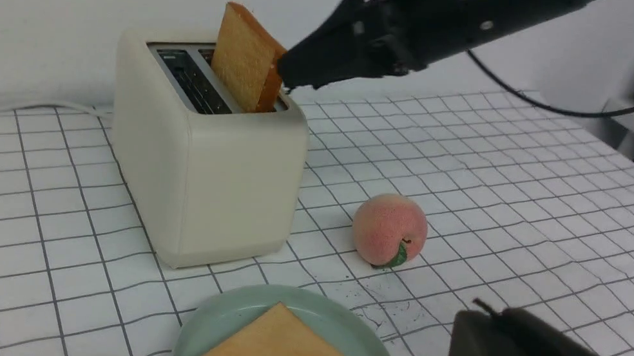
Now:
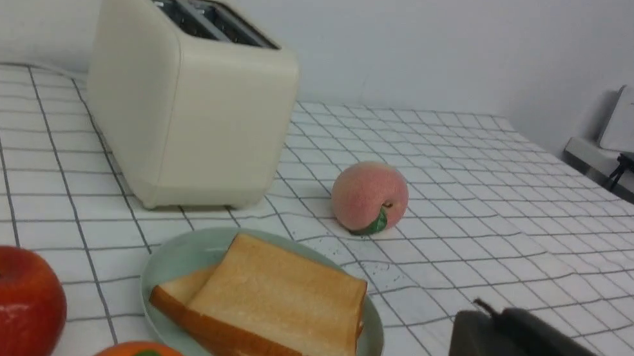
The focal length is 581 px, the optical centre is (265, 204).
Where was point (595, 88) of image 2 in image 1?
out of view
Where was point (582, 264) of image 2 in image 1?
[608, 270]
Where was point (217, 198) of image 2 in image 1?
[239, 254]
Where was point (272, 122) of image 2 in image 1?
[286, 185]
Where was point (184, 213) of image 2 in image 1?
[210, 267]
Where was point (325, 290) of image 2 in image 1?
out of view
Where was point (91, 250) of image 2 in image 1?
[126, 324]
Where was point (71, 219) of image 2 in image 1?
[106, 291]
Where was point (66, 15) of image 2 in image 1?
[85, 54]
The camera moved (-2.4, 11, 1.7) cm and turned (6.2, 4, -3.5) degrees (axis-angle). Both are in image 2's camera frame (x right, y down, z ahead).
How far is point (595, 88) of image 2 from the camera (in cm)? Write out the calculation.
In image 1: out of view, so can't triangulate
Depth: about 123.5 cm
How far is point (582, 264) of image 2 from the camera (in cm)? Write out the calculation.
In image 1: (608, 270)
Lens distortion: small
With the camera's turn undone = (608, 270) rotated by (-6.2, -4, 3.5) degrees = (555, 350)
Disparity in y = 350 - 264 = 86 px
Pixels from centre = 350 - 204 = 146 px
Depth = (focal length * move down - pixels from centre * move ahead) / disparity = (581 * 11 - 146 * 1.7) / 86 = (6391 - 248.2) / 86 = 6142.8 / 86 = 71.4 cm
